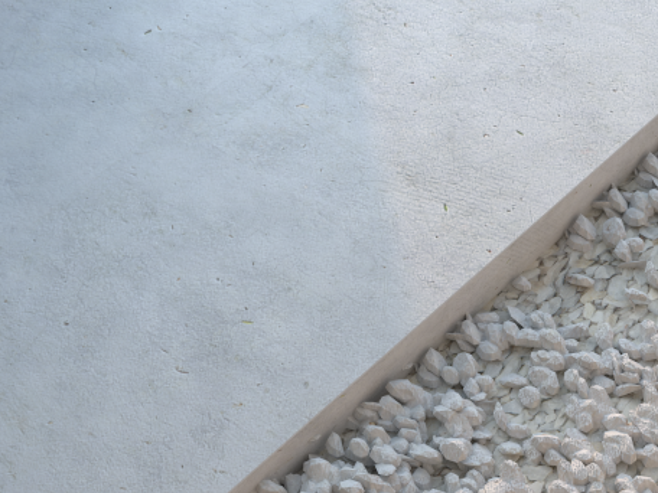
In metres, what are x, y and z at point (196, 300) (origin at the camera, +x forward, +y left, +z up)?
(2.42, 0.25, -0.10)

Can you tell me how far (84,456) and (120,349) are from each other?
238 millimetres

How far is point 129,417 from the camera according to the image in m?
2.25

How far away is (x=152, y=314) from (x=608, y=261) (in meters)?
0.89

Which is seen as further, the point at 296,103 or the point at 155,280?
the point at 296,103

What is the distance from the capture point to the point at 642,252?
255 cm

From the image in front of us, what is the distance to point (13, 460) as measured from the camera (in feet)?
7.25

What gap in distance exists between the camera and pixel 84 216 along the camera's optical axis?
2599 mm

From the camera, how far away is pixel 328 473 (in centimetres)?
219

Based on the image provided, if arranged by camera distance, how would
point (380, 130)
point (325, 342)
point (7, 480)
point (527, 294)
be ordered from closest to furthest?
point (7, 480)
point (325, 342)
point (527, 294)
point (380, 130)

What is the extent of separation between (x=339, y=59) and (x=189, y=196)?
1.59 feet

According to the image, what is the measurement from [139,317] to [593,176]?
925 mm

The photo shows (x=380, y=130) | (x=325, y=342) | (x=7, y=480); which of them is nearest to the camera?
(x=7, y=480)

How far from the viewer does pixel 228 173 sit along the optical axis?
8.67ft

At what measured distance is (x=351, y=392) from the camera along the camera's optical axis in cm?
227

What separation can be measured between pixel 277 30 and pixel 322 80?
201 millimetres

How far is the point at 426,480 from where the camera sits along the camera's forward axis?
2222 millimetres

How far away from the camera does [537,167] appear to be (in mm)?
2569

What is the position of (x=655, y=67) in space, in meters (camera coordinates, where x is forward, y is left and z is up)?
(2.73, -0.66, 0.36)

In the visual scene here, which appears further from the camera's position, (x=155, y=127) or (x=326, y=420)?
(x=155, y=127)

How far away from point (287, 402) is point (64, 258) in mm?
589

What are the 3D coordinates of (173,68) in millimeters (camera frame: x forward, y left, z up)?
(2877, 341, 384)
